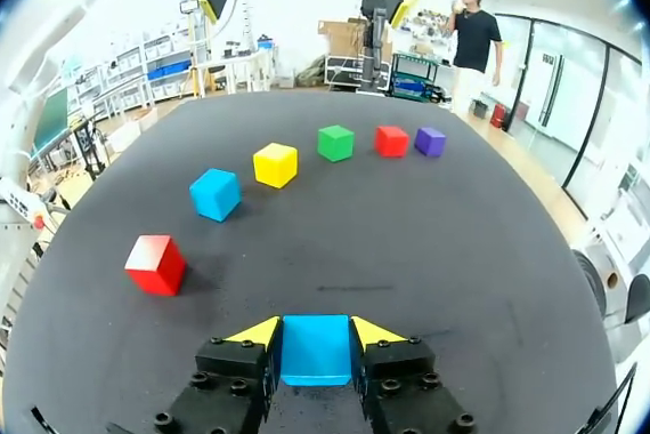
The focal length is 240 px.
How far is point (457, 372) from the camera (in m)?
0.11
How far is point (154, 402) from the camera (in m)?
0.09
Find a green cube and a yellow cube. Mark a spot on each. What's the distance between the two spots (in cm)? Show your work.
Green cube: at (335, 141), depth ~ 24.6 cm
Yellow cube: at (275, 161), depth ~ 20.7 cm
Offset in the image plane ~ 6.6 cm
Depth offset = 24.6 - 20.7 = 3.9 cm
Total distance = sqrt(offset in the image plane**2 + depth offset**2) = sqrt(6.6**2 + 3.9**2) = 7.7 cm
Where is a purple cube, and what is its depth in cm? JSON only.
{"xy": [429, 141], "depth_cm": 28.0}
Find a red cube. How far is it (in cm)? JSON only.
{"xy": [155, 264], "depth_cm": 12.1}
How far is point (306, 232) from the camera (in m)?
0.19
